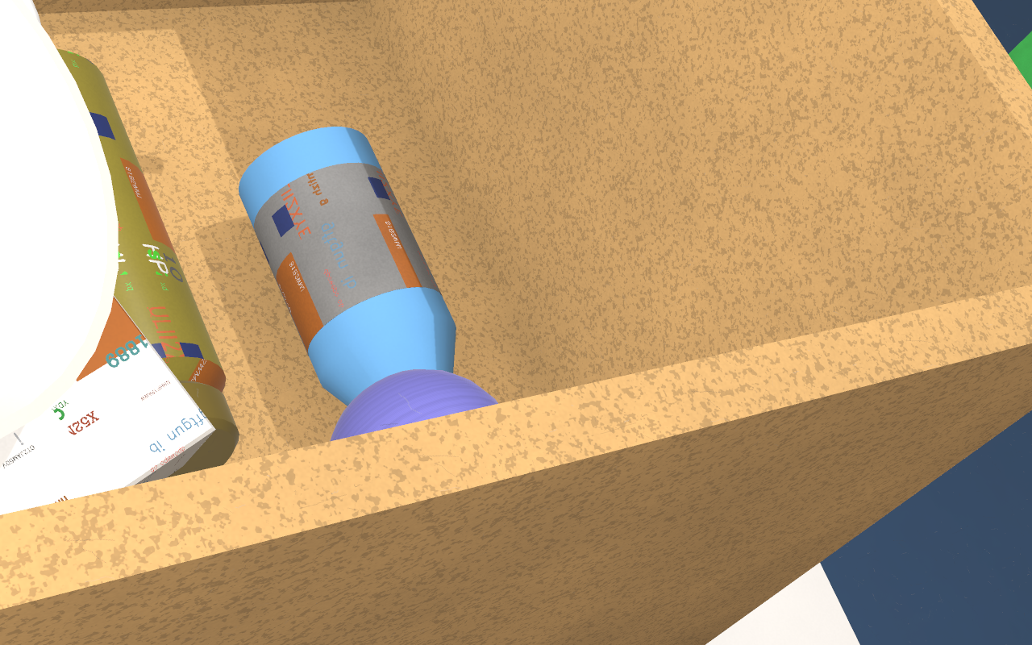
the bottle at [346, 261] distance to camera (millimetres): 499
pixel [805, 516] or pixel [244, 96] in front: pixel [805, 516]
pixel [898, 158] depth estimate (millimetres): 421
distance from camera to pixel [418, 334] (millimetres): 494
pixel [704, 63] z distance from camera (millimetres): 476
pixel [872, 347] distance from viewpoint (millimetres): 321
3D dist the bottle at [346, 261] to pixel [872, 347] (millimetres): 220
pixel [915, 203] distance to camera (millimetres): 419
